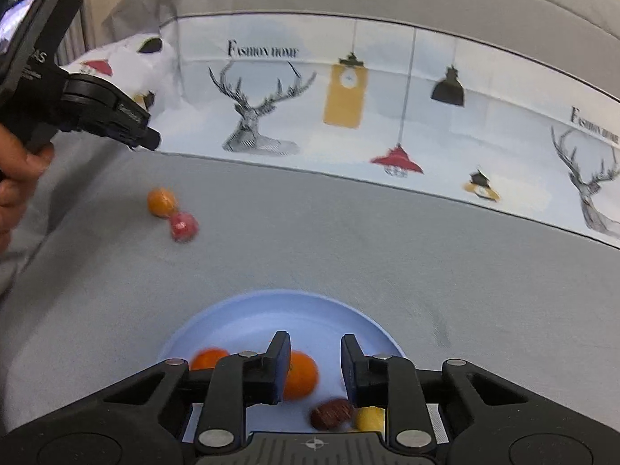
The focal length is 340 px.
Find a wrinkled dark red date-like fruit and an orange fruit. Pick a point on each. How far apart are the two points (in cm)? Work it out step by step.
Wrinkled dark red date-like fruit: pixel (327, 416), depth ≈ 21.7 cm
Orange fruit: pixel (302, 377), depth ≈ 22.6 cm
Offset across the image ≈ 3.2 cm
Depth offset = 22.6 − 21.7 = 0.9 cm
Total distance = √(offset across the image² + depth offset²) = √(3.2² + 0.9²) = 3.3 cm
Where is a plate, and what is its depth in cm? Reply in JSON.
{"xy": [242, 323], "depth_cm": 27.8}
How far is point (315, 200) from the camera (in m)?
0.421
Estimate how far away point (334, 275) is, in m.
0.335
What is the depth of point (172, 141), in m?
0.514
